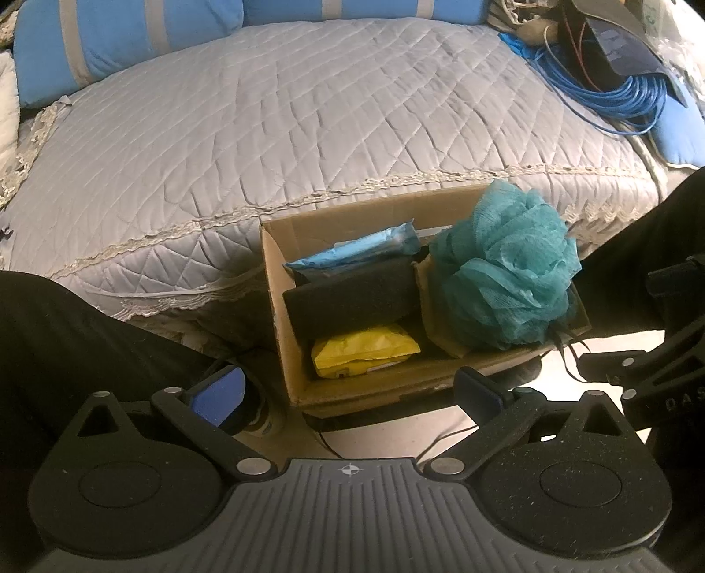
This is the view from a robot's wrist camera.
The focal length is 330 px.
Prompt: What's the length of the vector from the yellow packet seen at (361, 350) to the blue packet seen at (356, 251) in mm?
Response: 84

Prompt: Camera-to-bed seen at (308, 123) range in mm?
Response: 351

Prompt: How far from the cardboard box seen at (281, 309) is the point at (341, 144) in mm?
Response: 202

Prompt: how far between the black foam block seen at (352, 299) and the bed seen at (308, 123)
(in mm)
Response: 234

